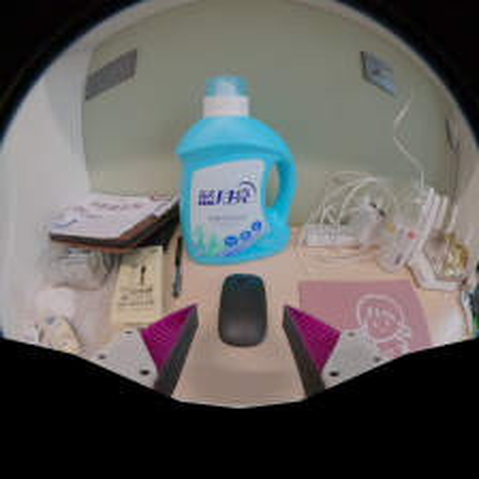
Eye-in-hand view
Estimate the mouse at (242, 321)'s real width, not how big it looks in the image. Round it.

5 centimetres.

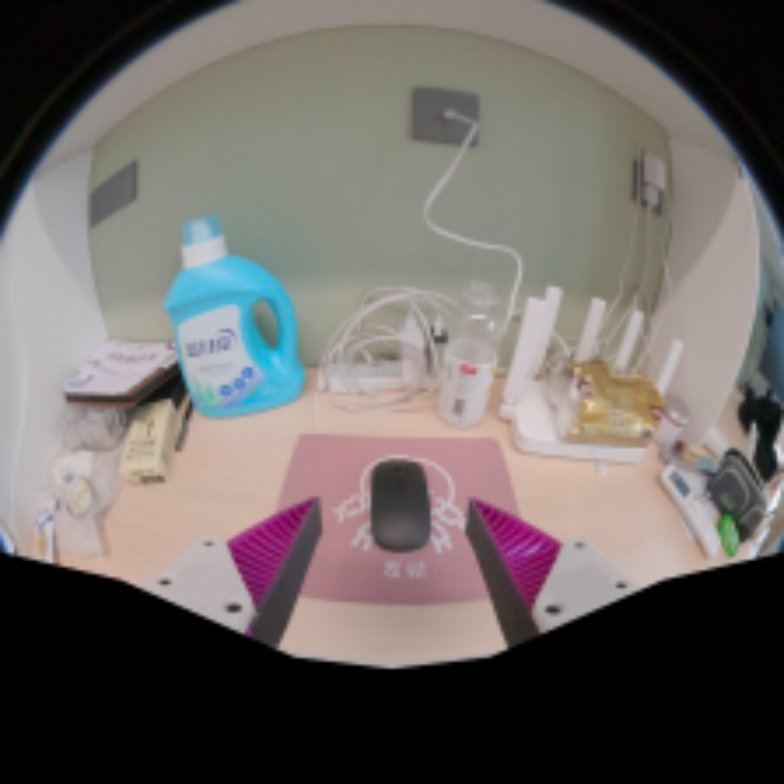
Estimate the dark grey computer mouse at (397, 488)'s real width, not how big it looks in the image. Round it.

5 centimetres.

